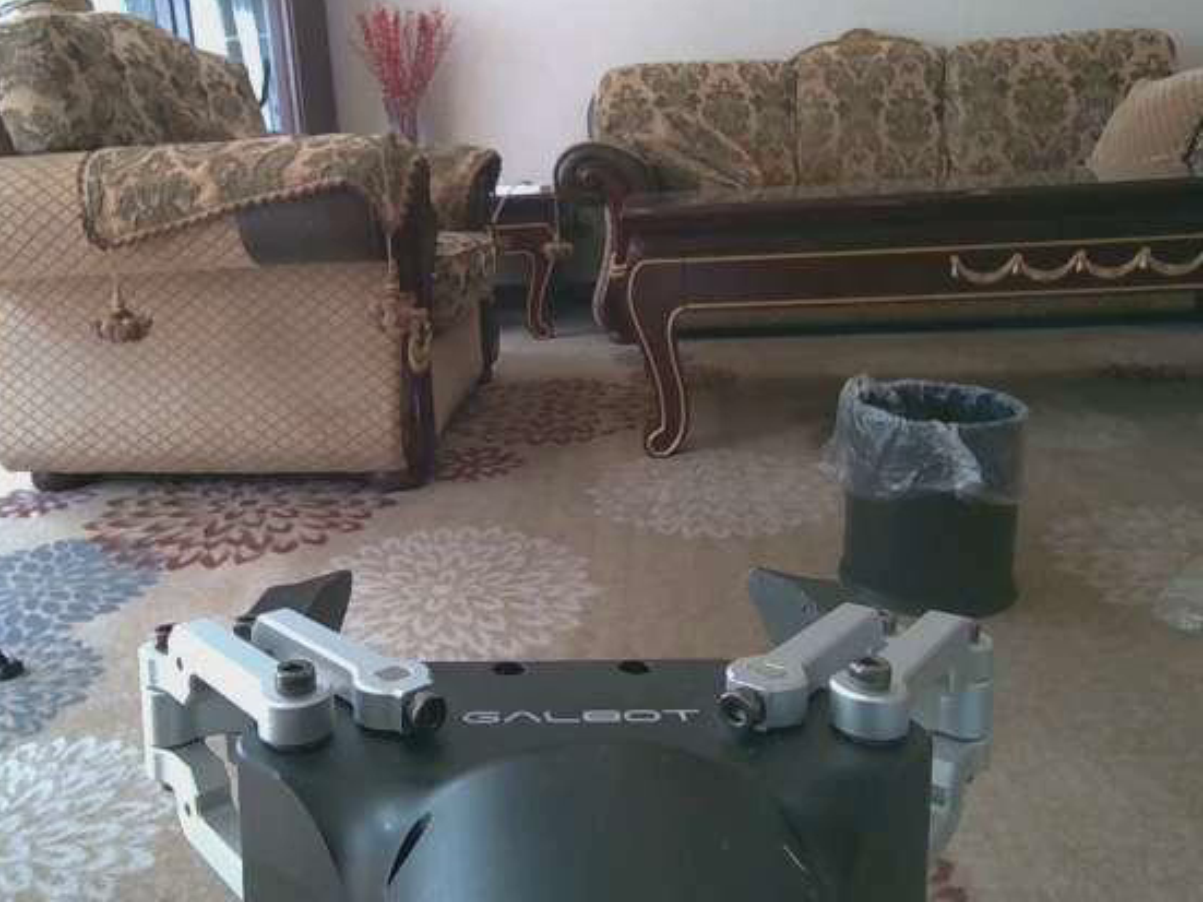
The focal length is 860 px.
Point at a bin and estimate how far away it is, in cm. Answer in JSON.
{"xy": [931, 492], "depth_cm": 106.2}
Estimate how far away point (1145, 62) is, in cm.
298.5
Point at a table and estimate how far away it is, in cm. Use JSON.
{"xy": [898, 247], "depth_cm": 161.2}
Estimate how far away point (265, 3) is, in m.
3.290
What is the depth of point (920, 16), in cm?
334.5
